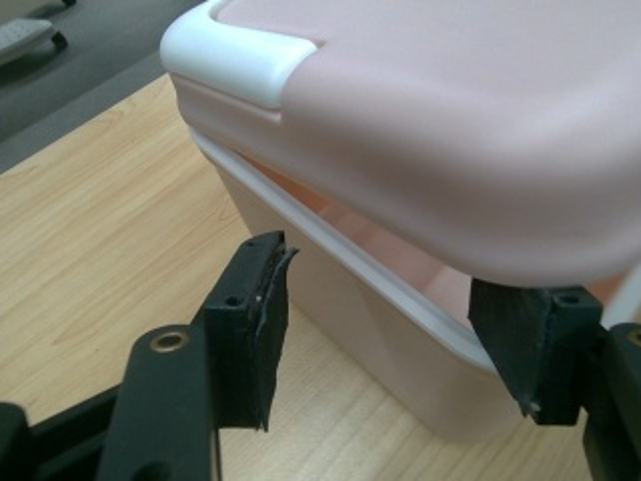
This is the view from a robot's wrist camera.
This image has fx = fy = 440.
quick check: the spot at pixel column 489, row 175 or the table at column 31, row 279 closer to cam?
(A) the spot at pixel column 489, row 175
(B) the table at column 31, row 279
(A)
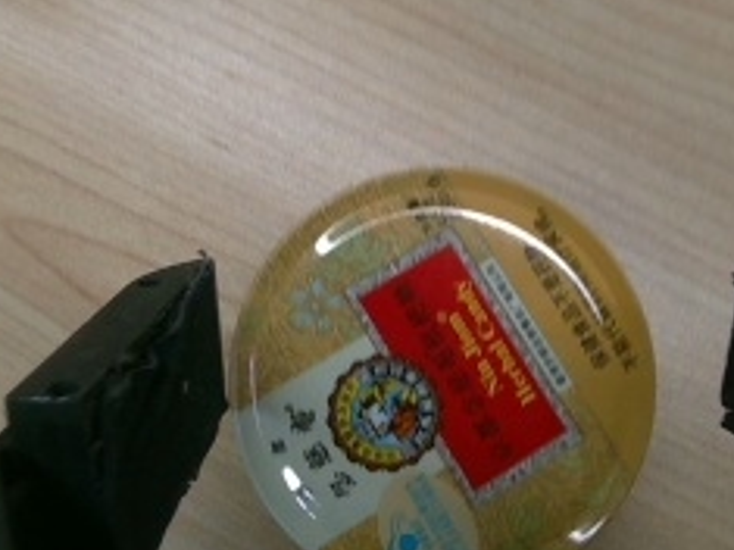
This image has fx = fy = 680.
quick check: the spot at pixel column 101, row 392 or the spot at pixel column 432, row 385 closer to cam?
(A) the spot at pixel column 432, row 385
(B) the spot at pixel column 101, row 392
(B)
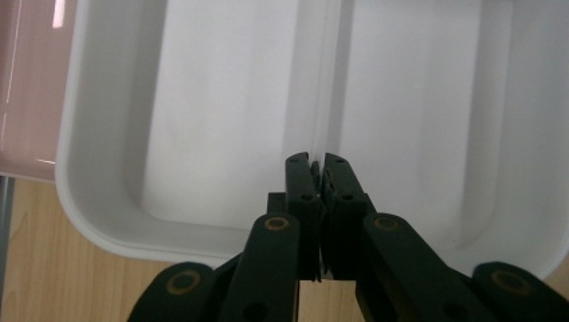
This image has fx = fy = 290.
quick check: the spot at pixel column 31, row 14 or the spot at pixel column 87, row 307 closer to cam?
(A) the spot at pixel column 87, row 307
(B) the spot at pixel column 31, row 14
(B)
